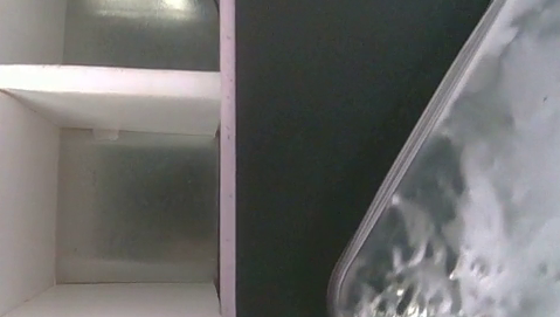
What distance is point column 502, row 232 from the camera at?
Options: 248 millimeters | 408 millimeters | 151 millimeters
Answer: 151 millimeters
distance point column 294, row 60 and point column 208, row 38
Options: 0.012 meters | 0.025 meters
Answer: 0.025 meters
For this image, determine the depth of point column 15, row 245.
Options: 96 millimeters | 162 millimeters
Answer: 96 millimeters
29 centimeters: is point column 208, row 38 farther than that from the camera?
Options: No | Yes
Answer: No
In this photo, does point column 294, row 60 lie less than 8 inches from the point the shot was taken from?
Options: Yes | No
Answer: Yes
